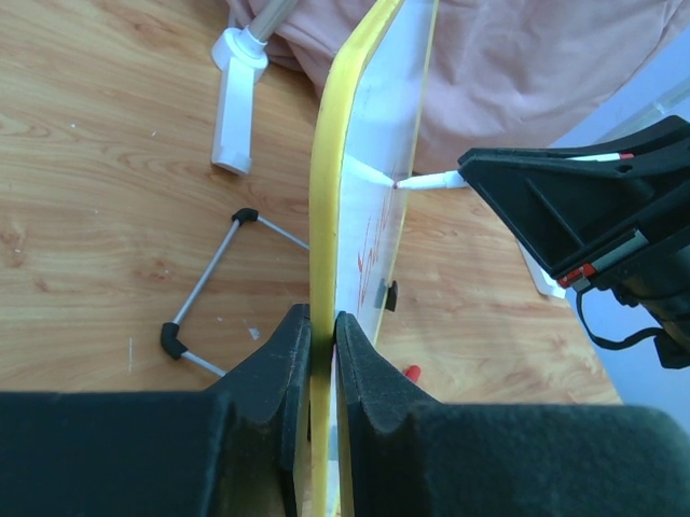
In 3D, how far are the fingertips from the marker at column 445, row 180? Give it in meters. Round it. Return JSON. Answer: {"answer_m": 0.15}
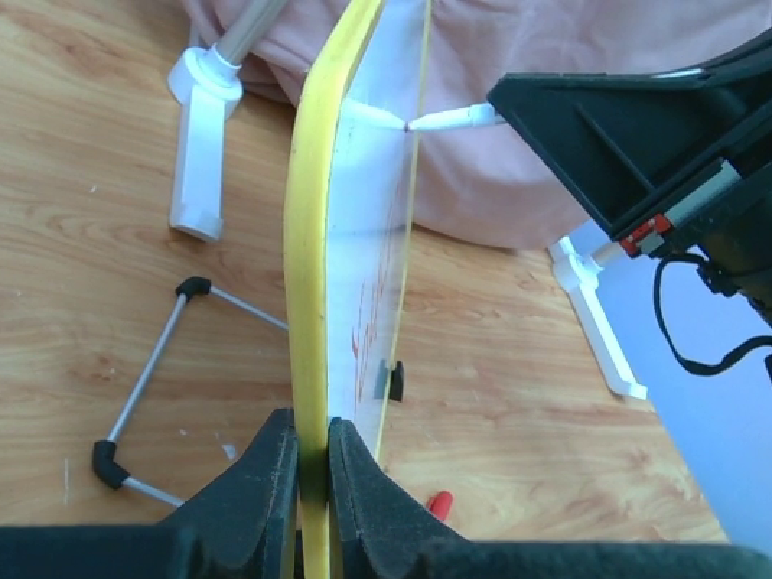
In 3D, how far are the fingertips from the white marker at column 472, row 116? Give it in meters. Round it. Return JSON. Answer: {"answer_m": 0.19}
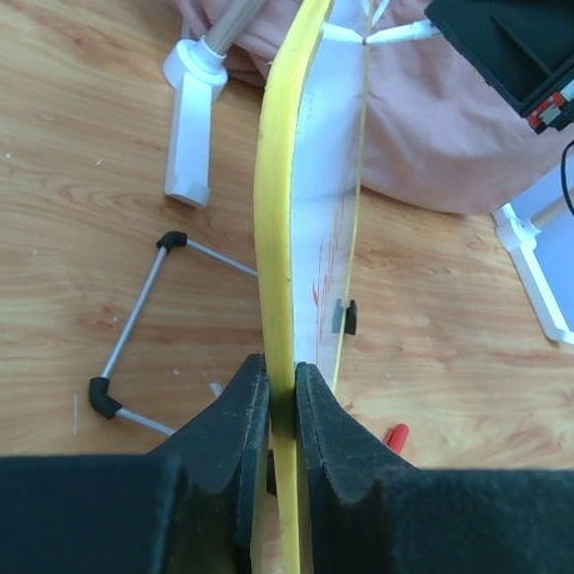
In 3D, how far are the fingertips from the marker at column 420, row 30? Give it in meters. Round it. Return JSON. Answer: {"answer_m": 0.26}
